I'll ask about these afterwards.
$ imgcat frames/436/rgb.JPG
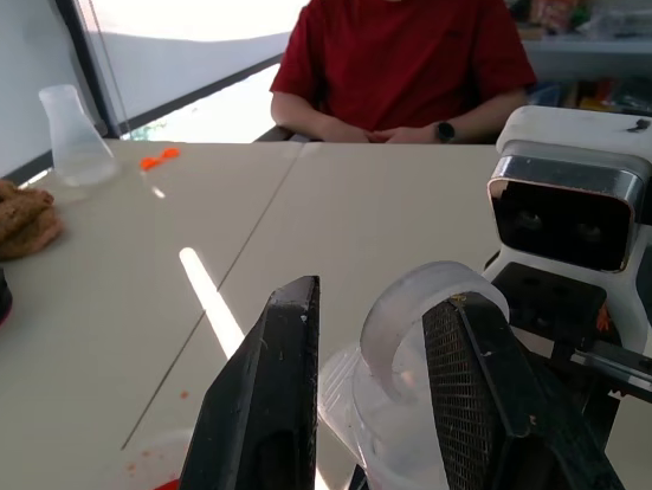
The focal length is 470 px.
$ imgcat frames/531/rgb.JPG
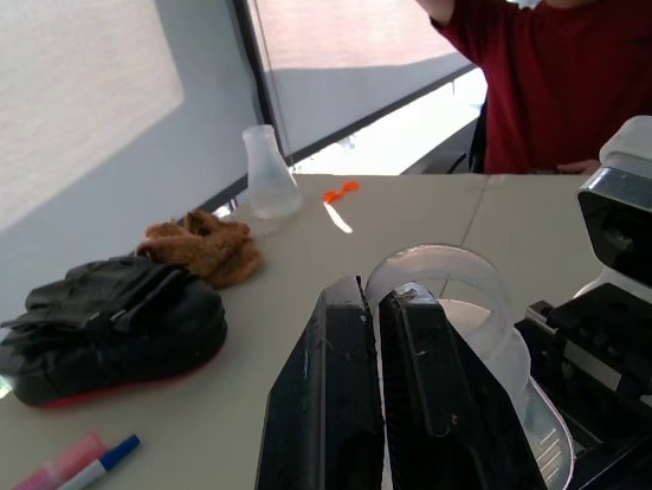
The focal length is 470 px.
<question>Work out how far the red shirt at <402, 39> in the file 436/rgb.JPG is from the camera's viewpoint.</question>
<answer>97.3 cm</answer>
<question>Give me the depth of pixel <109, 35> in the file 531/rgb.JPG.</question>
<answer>78.8 cm</answer>
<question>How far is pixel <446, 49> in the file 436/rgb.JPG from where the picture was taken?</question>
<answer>95.8 cm</answer>
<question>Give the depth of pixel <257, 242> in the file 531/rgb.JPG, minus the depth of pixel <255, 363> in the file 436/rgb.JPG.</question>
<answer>58.9 cm</answer>
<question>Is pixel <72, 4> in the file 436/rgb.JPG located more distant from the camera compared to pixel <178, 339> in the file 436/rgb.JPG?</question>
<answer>Yep</answer>
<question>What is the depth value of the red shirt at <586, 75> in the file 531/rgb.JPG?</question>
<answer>90.6 cm</answer>
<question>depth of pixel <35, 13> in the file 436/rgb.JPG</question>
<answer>90.6 cm</answer>
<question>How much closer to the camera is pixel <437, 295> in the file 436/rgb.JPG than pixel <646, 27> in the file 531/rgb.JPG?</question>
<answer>77.9 cm</answer>
